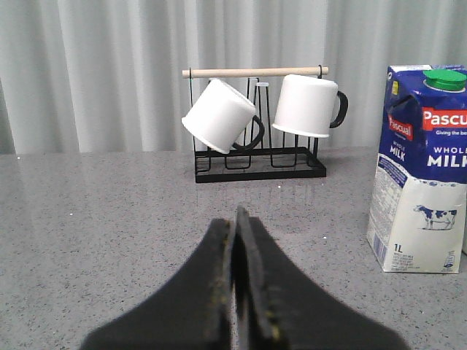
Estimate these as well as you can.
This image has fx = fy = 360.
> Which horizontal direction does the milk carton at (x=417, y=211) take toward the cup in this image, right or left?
left
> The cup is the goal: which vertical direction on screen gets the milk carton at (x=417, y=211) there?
up
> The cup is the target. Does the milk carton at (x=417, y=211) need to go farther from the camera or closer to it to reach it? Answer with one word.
farther
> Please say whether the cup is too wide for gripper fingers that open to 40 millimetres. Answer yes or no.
yes
